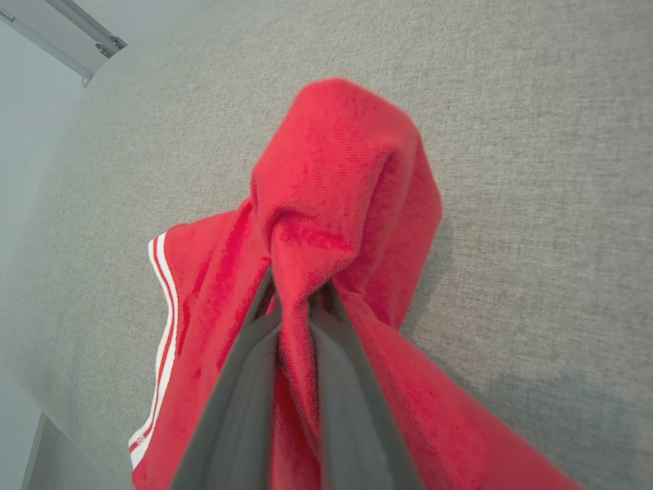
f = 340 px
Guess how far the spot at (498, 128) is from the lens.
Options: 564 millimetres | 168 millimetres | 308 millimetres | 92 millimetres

168 millimetres

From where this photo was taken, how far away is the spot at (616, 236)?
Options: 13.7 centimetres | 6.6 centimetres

13.7 centimetres

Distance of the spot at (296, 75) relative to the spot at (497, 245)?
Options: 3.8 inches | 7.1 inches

7.1 inches

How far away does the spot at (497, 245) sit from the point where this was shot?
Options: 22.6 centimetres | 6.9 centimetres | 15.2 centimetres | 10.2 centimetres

15.2 centimetres

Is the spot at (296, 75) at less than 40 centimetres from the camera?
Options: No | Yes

Yes

